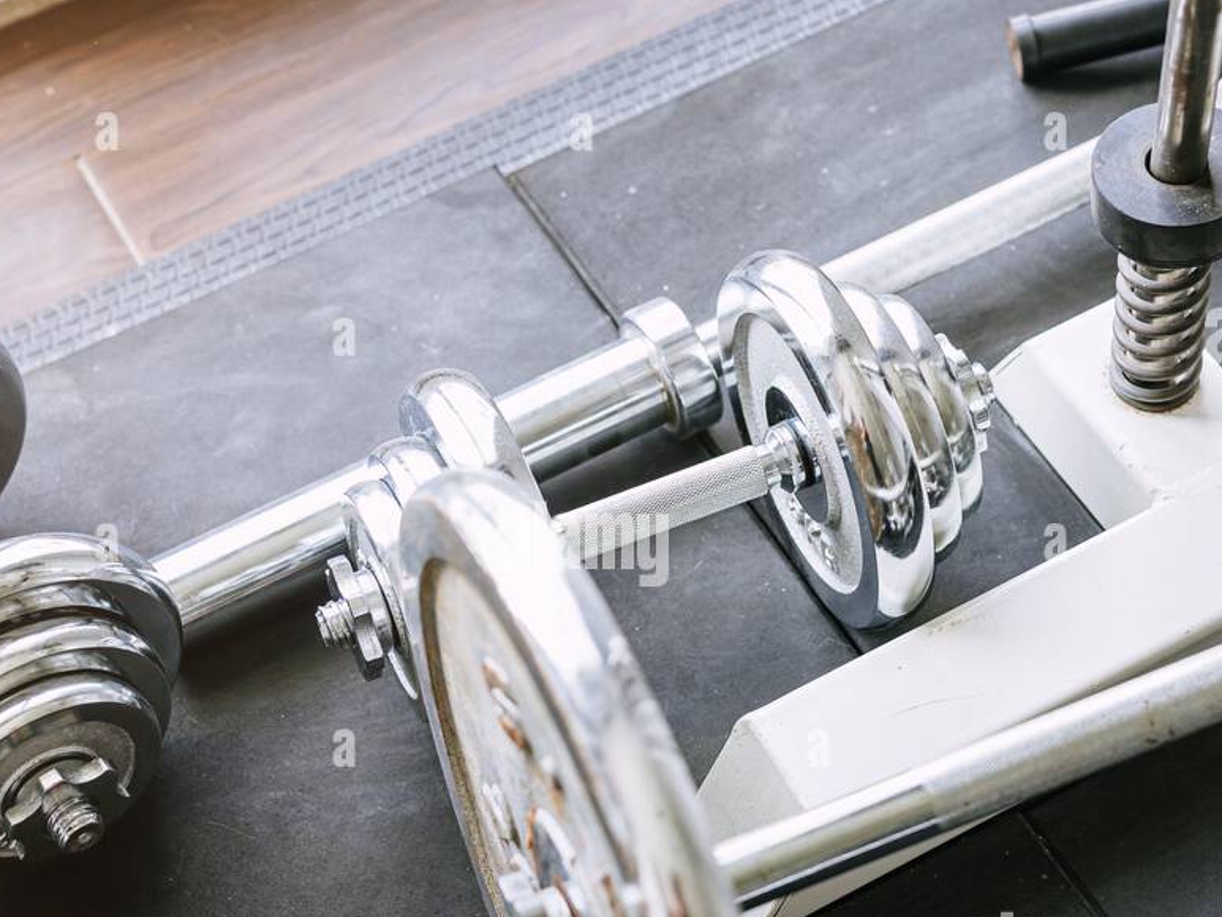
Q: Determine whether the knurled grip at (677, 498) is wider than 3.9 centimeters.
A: no
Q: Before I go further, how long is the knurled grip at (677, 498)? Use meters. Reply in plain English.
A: At full length, the knurled grip at (677, 498) measures close to 0.129 meters.
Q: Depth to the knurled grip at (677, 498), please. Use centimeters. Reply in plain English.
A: The camera is separated from the knurled grip at (677, 498) by 173.1 centimeters.
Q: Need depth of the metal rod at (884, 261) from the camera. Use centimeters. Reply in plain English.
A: From the lens, the metal rod at (884, 261) is about 188.7 centimeters away.
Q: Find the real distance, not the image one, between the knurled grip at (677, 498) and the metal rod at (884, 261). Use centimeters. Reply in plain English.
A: Straight-line distance, the knurled grip at (677, 498) to the metal rod at (884, 261): 24.1 centimeters.
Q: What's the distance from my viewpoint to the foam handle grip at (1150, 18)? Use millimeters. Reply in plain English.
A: Along the camera's viewing axis, the foam handle grip at (1150, 18) is 2039 millimeters out.
